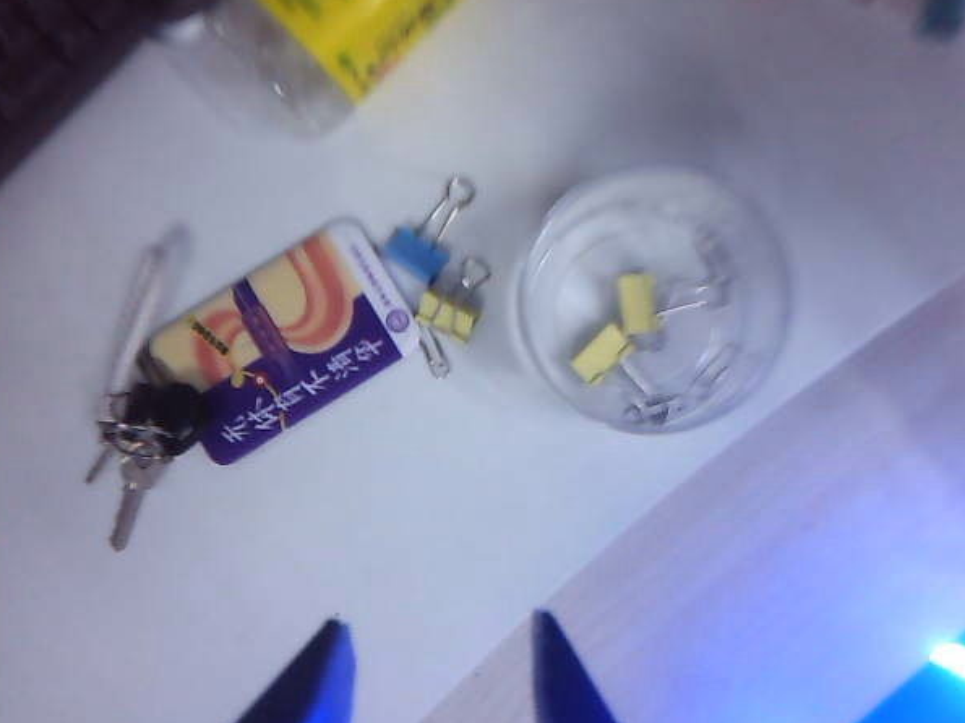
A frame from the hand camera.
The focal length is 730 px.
The key card at pixel column 283, row 350 should sit in the middle of the final image. Adding canvas is not allowed, only trimming: which side, right or left?
[A] left
[B] right
B

Suppose you stand behind the camera facing the same way. Which shoulder, left or right, is the key card at pixel column 283, row 350 closer to?
[A] right
[B] left
B

